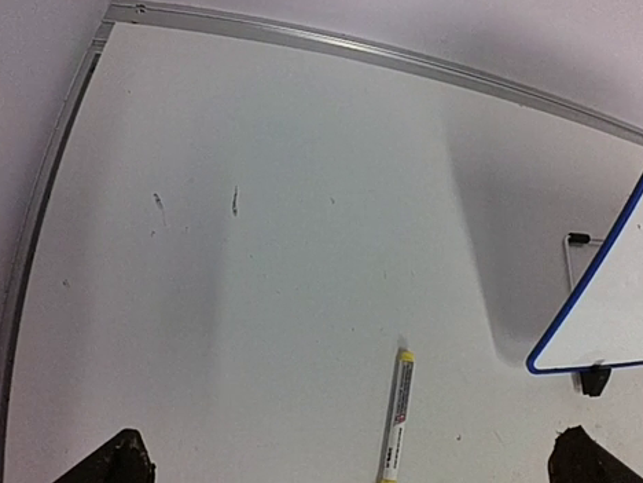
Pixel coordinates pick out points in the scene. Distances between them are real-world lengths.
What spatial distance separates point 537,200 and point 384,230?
19.2cm

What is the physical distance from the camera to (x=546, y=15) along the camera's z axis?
443 millimetres

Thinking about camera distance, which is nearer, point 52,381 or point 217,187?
point 52,381

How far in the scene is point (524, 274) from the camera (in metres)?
0.42

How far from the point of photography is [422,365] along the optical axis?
362 mm

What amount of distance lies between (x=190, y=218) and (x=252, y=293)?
0.255 ft

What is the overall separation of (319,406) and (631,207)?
10.20 inches

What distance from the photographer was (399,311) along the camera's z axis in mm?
375

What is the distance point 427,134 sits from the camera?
45.8cm

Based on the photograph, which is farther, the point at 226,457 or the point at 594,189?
the point at 594,189

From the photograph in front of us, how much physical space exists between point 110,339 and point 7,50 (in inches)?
8.46

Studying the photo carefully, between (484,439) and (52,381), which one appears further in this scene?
(484,439)

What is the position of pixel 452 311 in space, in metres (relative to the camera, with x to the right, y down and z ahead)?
(0.112, 0.061, 0.387)

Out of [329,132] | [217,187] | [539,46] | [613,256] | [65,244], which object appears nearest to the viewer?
[613,256]

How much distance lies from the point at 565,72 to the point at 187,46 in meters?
0.46

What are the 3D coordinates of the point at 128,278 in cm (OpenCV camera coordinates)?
(-14.5, 2.8, 33.1)

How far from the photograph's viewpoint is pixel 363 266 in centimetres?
38.3

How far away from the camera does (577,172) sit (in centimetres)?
50.1

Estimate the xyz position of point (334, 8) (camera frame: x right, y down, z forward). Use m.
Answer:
(0.012, -0.255, 0.471)

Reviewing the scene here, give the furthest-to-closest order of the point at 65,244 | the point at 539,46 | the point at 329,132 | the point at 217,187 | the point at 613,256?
the point at 539,46, the point at 329,132, the point at 217,187, the point at 65,244, the point at 613,256

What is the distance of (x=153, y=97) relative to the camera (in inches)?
15.61

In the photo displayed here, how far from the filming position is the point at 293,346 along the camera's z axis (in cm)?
34.3

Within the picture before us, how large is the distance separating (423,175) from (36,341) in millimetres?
364
